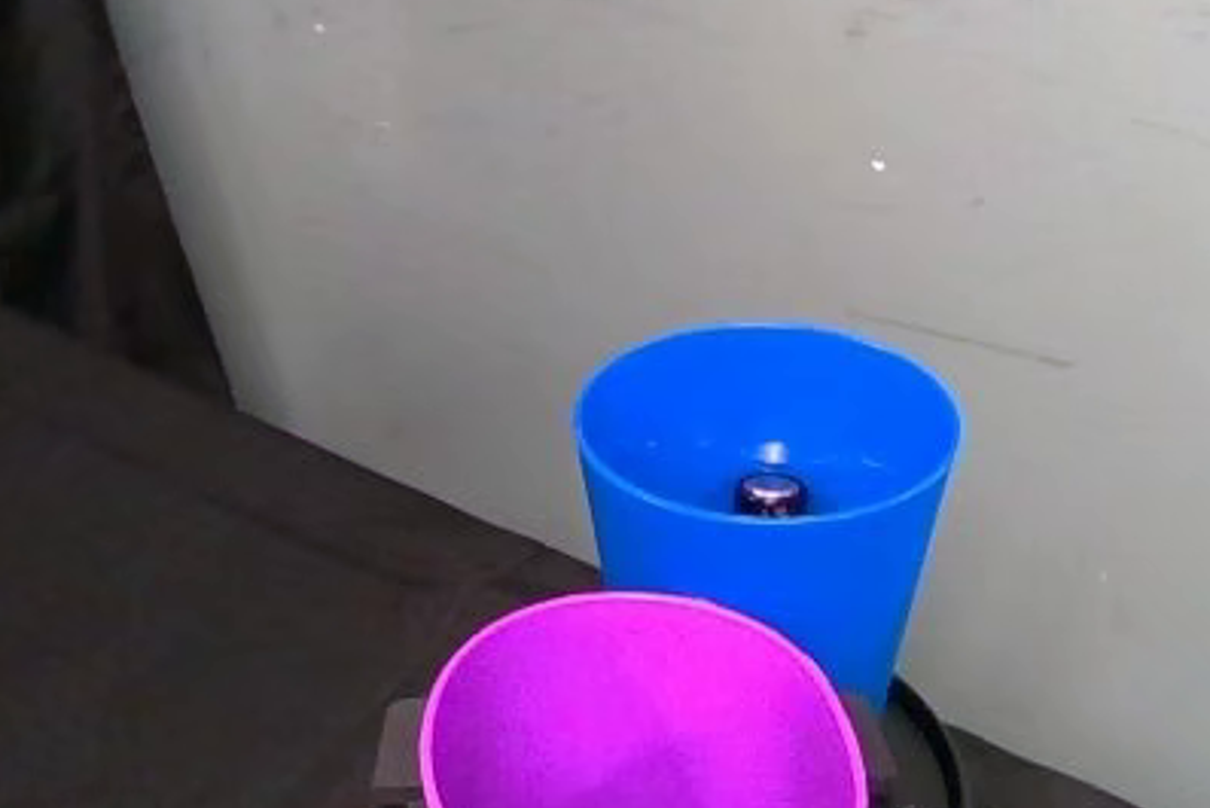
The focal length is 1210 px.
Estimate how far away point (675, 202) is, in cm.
71.1
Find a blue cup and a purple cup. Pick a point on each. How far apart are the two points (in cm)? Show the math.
Blue cup: at (705, 410), depth ~ 22.8 cm
Purple cup: at (644, 769), depth ~ 16.2 cm
Offset across the image ~ 4.8 cm
Depth offset = 22.8 - 16.2 = 6.6 cm
Straight-line distance = sqrt(offset across the image**2 + depth offset**2) = sqrt(4.8**2 + 6.6**2) = 8.2 cm
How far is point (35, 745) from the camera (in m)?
0.381
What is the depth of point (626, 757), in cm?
16.2
